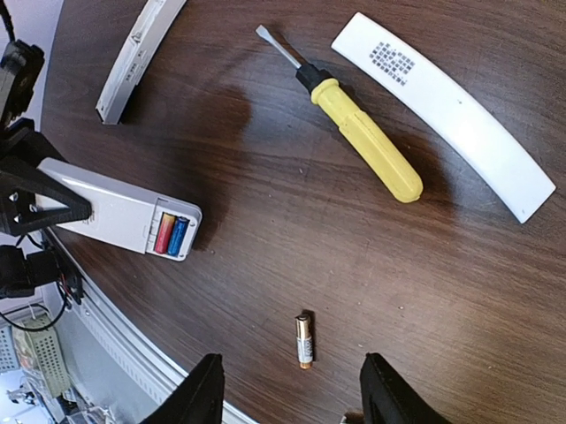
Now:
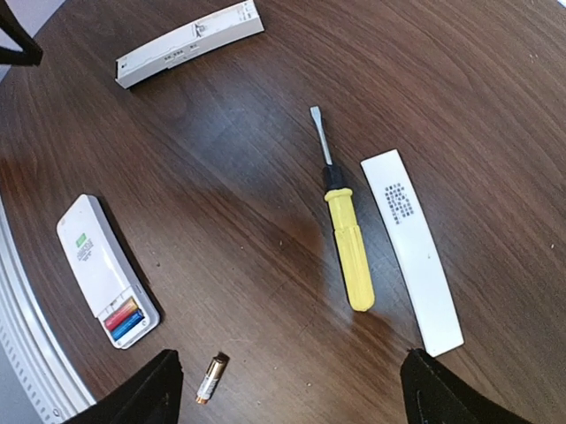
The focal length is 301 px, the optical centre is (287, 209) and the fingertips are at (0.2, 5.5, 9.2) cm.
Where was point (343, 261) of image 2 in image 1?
[364, 155]
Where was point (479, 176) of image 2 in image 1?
out of view
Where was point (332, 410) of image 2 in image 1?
[439, 327]
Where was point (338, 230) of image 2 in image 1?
[341, 125]
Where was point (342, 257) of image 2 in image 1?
[361, 152]
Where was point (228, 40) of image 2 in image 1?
[165, 27]
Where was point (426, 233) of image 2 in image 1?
[443, 77]
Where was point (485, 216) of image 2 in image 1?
[502, 25]
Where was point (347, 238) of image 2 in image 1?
[353, 128]
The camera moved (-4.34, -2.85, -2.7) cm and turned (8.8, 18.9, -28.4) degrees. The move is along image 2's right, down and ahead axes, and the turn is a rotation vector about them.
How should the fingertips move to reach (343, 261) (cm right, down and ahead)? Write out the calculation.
In image 1: (364, 155)
Lens distortion: small
Corrected for the turn = (364, 155) rotated by (-8.8, -18.9, 28.4) degrees = (271, 219)
Disparity in x = 271 − 343 = -72 px
Pixels from centre = 271 − 287 = -16 px
Depth = (focal length × move right − pixels from centre × move ahead) / disparity = (301 × (-4.34) − (-16) × (-2.7)) / (-72) = (-1306.34 − 43.2) / (-72) = -1349.54 / (-72) = 18.7 cm
Right of the camera = (x − centre x) × depth / focal length = (343 − 287) × 18.7 / 301 = 3.5 cm
Down from the camera = (y − centre y) × depth / focal length = (261 − 209) × 18.7 / 301 = 3.2 cm
From the fingertips = (right, down, depth) − fingertips = (3.5, 3.2, 18.7) − (0.2, 5.5, 9.2) = (3.3, -2.3, 9.5) cm
Is that point where the fingertips would close? no
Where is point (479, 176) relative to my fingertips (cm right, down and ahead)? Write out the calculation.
In image 1: out of view, so can't triangulate
Estimated depth ≈ 19.6 cm
Right of the camera ≈ 14.7 cm
Down from the camera ≈ -2.6 cm
From the fingertips = (right, down, depth) − fingertips = (14.7, -2.6, 19.6) − (0.2, 5.5, 9.2) = (14.5, -8.1, 10.4) cm
Is that point where the fingertips would close? no
